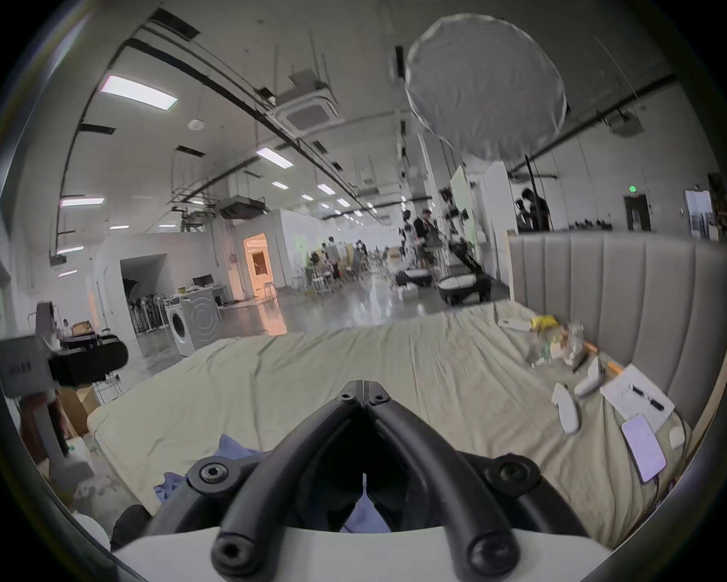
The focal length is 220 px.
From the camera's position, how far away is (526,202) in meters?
3.434

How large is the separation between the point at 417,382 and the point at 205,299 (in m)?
2.924

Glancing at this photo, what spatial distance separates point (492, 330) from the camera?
752 mm

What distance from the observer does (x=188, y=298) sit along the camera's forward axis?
2.142 meters

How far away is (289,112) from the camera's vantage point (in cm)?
245.4

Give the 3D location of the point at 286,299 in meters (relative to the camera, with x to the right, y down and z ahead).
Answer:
(-2.213, 0.232, 6.000)

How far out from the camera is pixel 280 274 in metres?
7.217

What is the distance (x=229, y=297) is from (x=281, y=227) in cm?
312.9

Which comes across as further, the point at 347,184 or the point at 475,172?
the point at 347,184

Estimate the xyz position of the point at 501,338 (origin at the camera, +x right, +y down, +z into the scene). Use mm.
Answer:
(500, 171, 673)

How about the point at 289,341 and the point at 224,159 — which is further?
the point at 224,159

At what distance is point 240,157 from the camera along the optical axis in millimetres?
5480

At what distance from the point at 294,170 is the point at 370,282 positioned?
4922mm

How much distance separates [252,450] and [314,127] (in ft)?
13.982

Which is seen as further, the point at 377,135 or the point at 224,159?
the point at 377,135

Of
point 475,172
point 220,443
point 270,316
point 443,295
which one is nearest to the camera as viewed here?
point 220,443

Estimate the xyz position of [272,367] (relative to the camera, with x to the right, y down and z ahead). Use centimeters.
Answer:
(-37.6, 31.4, 81.2)

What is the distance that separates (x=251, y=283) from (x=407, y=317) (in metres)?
6.519

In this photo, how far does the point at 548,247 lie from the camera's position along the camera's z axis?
0.626 m

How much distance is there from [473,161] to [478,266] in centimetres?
471.3

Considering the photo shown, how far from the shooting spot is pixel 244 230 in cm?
717.4

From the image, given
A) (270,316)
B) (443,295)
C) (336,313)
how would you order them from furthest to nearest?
(270,316), (336,313), (443,295)

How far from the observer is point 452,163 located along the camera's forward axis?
16.825ft
